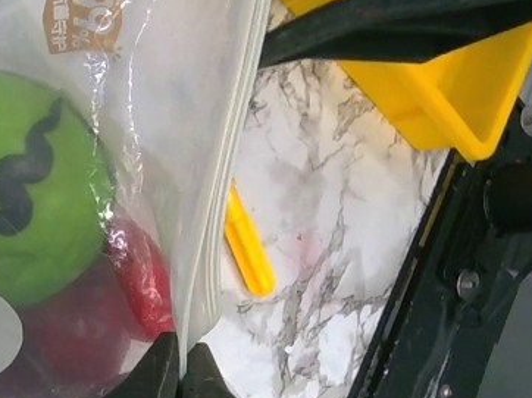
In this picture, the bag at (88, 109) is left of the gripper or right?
Left
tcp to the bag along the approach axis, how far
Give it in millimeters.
Around 61 mm
